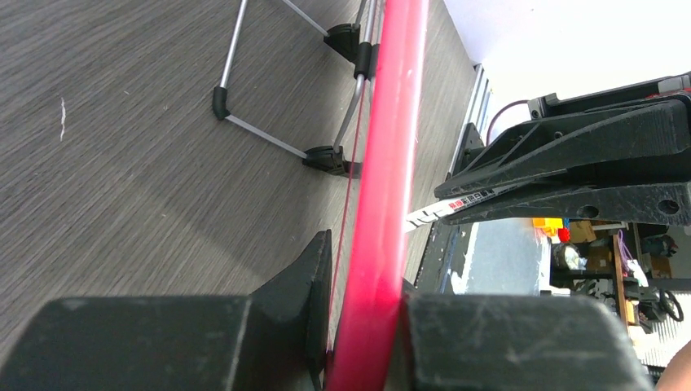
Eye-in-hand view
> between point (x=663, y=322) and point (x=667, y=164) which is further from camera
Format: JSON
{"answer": "point (x=663, y=322)"}
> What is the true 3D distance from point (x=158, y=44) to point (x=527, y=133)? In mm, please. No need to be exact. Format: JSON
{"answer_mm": 266}
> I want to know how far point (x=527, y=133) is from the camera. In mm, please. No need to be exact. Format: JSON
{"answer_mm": 234}
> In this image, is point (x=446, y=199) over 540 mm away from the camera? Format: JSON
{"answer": false}
